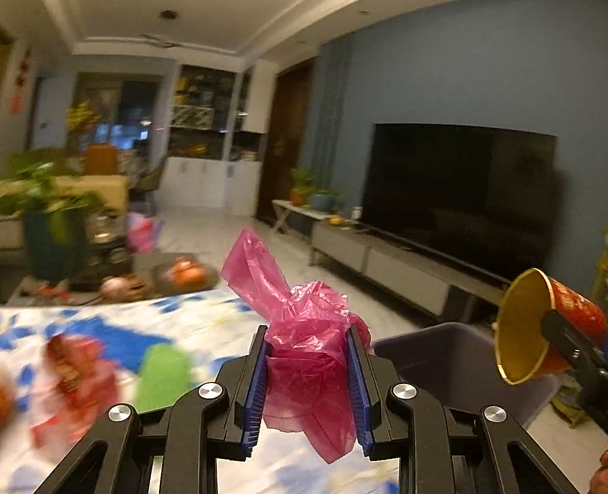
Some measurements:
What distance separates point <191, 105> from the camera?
4.35 m.
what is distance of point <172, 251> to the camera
2.48 m.
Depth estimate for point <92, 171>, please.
2.38 m.
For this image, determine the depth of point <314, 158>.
3.28 m.
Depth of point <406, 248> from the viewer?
2.03 m.
